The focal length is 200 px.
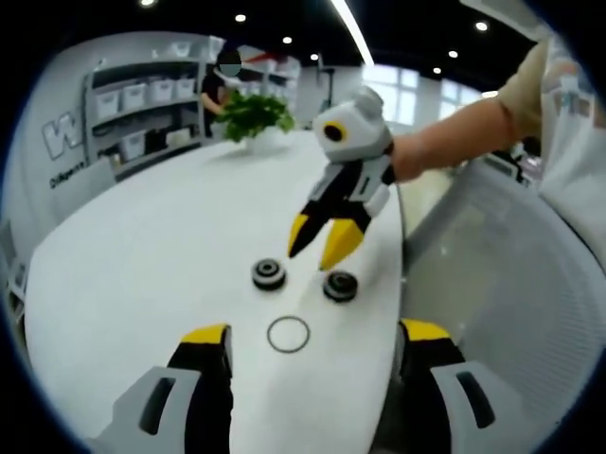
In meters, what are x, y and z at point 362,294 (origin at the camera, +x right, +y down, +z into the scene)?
(0.065, 0.078, 0.237)

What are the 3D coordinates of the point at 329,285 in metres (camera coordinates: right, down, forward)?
(0.022, 0.061, 0.227)

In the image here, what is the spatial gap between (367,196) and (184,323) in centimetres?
24.3

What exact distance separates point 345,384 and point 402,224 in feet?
1.103

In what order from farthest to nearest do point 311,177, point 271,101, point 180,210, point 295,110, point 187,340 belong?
1. point 295,110
2. point 271,101
3. point 311,177
4. point 180,210
5. point 187,340

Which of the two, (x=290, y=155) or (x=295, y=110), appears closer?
(x=290, y=155)

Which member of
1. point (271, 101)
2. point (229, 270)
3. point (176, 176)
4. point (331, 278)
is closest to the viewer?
point (331, 278)

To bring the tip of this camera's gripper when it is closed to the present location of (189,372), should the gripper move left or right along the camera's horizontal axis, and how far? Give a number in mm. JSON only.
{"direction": "left", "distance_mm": 52}

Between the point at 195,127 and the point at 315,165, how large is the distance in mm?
2510

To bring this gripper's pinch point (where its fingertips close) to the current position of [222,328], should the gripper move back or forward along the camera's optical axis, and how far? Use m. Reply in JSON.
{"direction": "back", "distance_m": 0.022}

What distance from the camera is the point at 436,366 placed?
0.053m

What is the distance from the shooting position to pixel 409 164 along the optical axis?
0.727 ft

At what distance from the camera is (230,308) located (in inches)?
8.31

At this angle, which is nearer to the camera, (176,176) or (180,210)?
(180,210)

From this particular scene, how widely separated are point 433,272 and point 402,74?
17.332ft

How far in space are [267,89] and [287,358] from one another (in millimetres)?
3712

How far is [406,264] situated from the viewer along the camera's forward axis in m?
0.318

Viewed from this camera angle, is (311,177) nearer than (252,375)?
No

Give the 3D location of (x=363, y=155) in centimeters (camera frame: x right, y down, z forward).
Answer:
(5.7, -8.3, 20.1)

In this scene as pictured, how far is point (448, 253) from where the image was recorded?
0.236m

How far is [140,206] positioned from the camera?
426mm

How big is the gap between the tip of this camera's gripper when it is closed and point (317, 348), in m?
0.086

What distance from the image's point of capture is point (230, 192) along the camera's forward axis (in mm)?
479

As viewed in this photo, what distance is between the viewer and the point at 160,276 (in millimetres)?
236

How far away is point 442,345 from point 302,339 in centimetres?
15.0

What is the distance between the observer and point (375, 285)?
0.250 meters

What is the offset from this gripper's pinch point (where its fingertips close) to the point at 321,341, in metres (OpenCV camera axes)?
(0.008, 0.054, 0.069)
